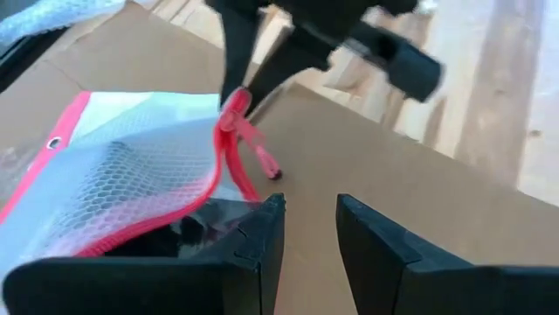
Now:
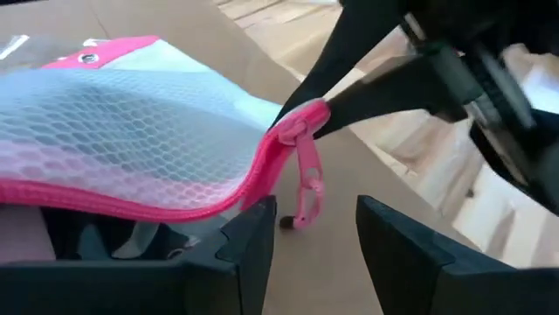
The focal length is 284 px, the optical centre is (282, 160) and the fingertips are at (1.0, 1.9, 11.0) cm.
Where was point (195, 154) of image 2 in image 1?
[181, 163]
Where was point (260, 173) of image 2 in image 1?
[225, 155]
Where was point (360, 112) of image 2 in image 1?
[273, 83]
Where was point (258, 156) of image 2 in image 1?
[215, 146]
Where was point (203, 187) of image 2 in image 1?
[197, 182]
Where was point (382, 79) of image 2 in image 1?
[276, 55]
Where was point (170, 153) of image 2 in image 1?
[168, 170]
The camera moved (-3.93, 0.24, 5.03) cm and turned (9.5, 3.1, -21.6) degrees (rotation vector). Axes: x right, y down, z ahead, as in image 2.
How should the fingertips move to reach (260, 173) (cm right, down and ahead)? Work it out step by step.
Same point in image 1: (225, 155)
Lens distortion: small
Without the rotation = (225, 155) rotated by (-9.5, -3.1, 21.6) degrees = (206, 177)
Parallax in x = 206 - 260 = -54 px
Pixels from centre = 206 - 282 = -76 px
Depth = (focal length * move right - pixels from centre * move ahead) / parallax = (284 * (-3.93) - (-76) * 5.03) / (-54) = (-1116.12 - (-382.28)) / (-54) = -733.84 / (-54) = 13.6 cm
Right of the camera = (x - centre x) * depth / focal length = (260 - 282) * 13.6 / 284 = -1.1 cm
Down from the camera = (y - centre y) * depth / focal length = (173 - 160) * 13.6 / 284 = 0.6 cm
From the fingertips = (right, down, depth) - fingertips = (-1.1, 0.6, 13.6) - (1.0, 1.9, 11.0) = (-2.1, -1.3, 2.6) cm
Between the fingers? no
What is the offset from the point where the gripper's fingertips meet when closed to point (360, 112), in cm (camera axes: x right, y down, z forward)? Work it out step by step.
Same point in image 1: (273, 83)
Lens distortion: small
Without the rotation = (273, 83) rotated by (-9.5, -3.1, 21.6) degrees = (278, 130)
Parallax in x = 278 - 360 = -82 px
Pixels from centre = 278 - 282 = -4 px
Depth = (focal length * move right - pixels from centre * move ahead) / parallax = (284 * (-3.93) - (-4) * 5.03) / (-82) = (-1116.12 - (-20.12)) / (-82) = -1096 / (-82) = 13.4 cm
Right of the camera = (x - centre x) * depth / focal length = (360 - 282) * 13.4 / 284 = 3.7 cm
Down from the camera = (y - centre y) * depth / focal length = (112 - 160) * 13.4 / 284 = -2.3 cm
From the fingertips = (right, down, depth) - fingertips = (3.7, -2.3, 13.4) - (1.0, 1.9, 11.0) = (2.7, -4.2, 2.4) cm
Between the fingers? no
